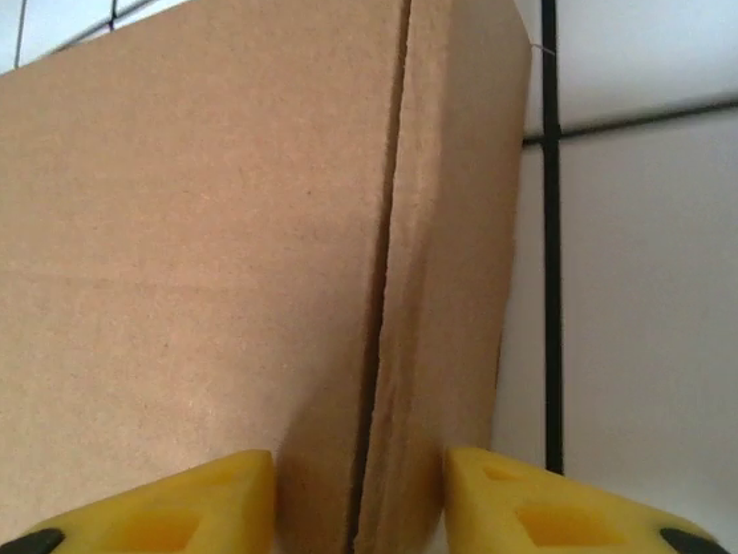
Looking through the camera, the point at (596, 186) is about 4.7 inches away.
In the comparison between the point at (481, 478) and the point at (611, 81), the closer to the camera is the point at (481, 478).
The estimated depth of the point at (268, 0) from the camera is 4.3 inches.
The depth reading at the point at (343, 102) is 3.7 inches.
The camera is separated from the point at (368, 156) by 3.6 inches.
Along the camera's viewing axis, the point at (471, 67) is 3.8 inches out.
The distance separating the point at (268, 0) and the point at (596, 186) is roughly 3.2 inches.
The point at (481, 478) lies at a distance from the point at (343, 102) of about 2.6 inches.
